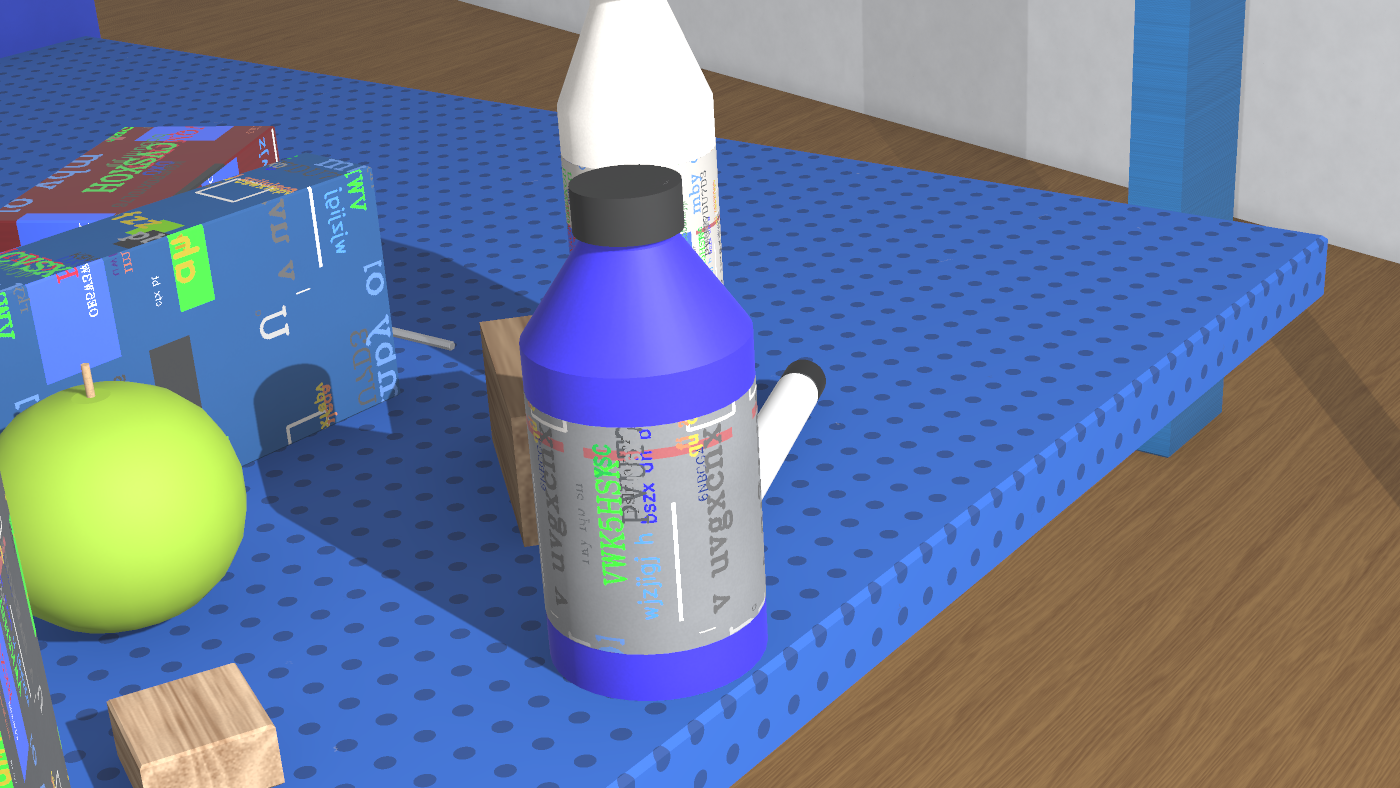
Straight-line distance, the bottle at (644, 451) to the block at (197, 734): 14 centimeters.
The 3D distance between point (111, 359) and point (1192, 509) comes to 194 centimeters.
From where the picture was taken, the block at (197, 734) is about 50 centimeters away.
